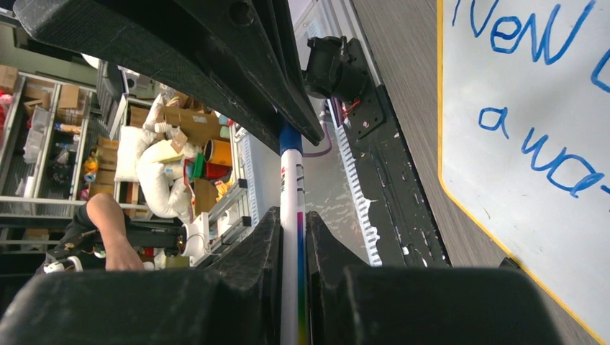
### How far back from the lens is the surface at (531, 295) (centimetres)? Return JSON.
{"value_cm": 3.3}

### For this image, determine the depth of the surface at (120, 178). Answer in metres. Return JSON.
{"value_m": 3.284}

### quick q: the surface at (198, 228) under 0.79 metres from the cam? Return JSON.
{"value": false}

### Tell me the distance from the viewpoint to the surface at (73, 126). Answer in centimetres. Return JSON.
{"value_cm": 346.7}

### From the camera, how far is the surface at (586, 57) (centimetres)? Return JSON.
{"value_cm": 16.2}

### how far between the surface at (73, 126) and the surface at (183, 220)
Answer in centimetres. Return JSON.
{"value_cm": 178.3}

